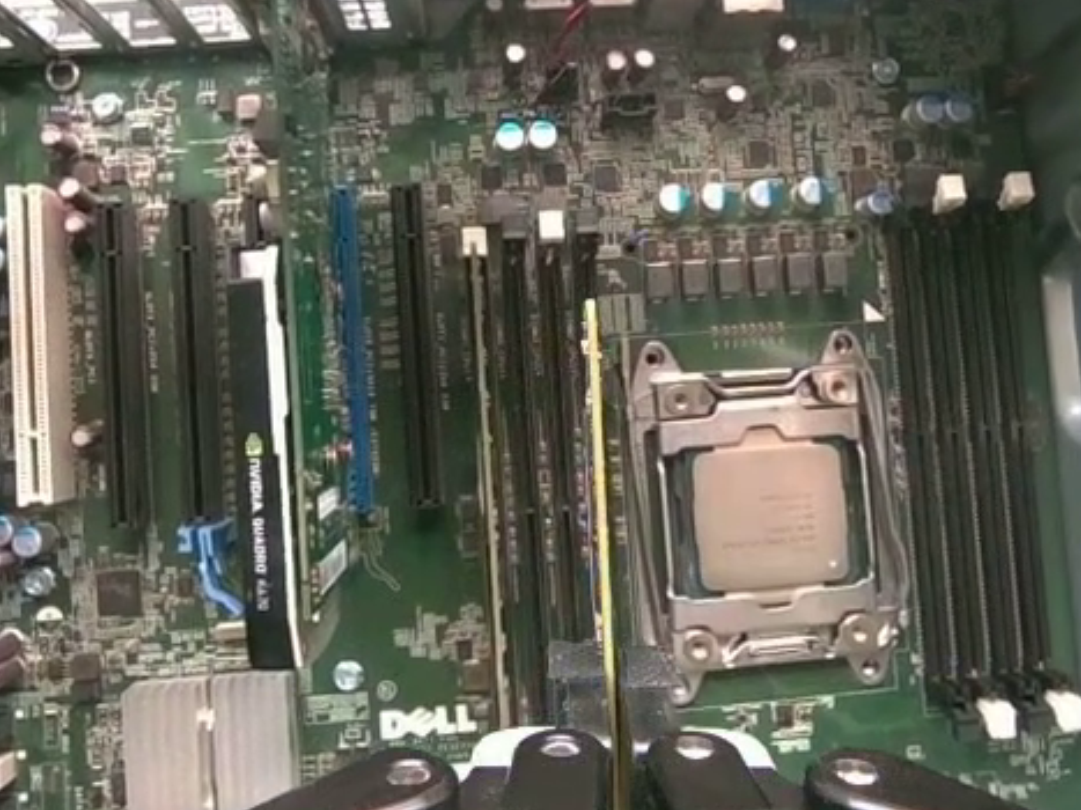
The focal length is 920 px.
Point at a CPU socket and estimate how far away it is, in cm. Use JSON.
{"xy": [765, 489], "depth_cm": 25.9}
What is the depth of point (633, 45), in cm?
26.7
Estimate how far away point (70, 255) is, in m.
0.255
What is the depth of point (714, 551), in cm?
25.7
